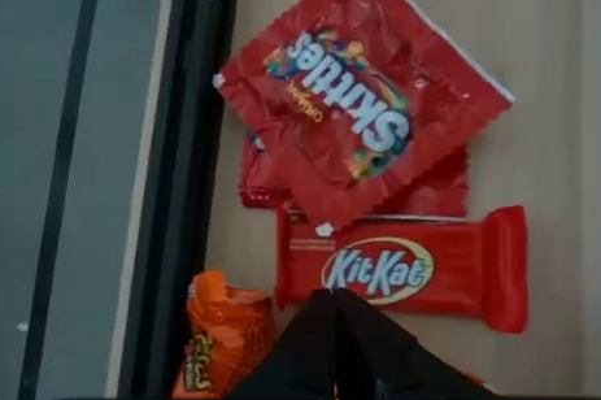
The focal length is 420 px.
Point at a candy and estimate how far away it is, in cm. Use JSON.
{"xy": [435, 194], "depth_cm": 14.1}
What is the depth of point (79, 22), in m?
1.42
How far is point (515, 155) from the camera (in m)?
0.14
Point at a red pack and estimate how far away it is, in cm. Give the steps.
Location: (423, 266)
Opposite edges: (278, 269), (526, 269)
Span in the image = 526 - 278 = 248 px
Actual span ≈ 7.8 cm
Depth = focal length * actual span / span in the image = 420 * 7.8 / 248 = 13.2 cm
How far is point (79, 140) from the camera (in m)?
1.35
